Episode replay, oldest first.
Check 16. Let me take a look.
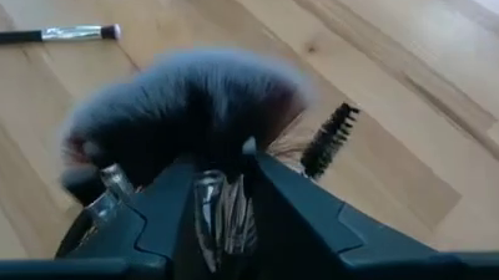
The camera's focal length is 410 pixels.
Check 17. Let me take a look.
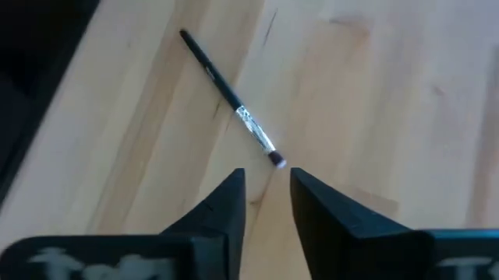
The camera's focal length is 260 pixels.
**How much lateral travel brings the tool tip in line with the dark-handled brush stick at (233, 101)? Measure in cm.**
2.2 cm left.

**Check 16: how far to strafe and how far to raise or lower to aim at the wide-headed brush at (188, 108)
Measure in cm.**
1.1 cm left, then 1.5 cm up.

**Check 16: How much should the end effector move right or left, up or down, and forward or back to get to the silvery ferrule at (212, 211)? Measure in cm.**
0.5 cm left, then 0.5 cm down, then 0.9 cm back.

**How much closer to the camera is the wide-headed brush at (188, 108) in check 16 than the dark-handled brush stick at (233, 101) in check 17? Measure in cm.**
7.8 cm.

